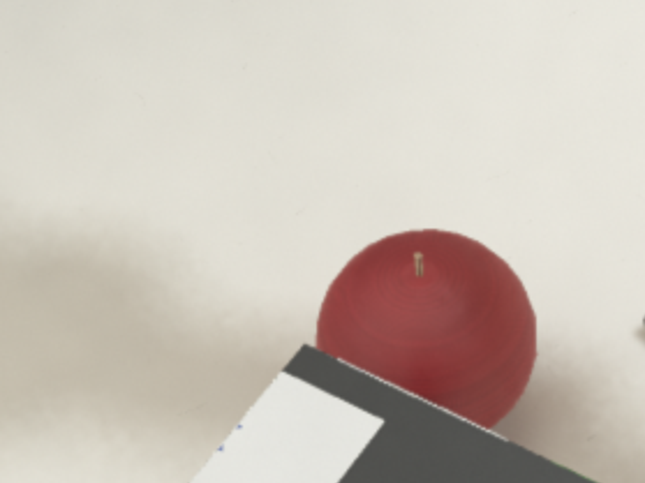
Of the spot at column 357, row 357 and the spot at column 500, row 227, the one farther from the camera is the spot at column 500, row 227.
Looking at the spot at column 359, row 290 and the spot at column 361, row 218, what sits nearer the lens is the spot at column 359, row 290.
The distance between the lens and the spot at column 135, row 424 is 69.5 centimeters.
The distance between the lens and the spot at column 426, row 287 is 62.5 centimeters.
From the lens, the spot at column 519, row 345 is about 63.2 centimeters away.
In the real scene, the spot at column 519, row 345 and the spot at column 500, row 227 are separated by 11.6 centimeters, point to point.
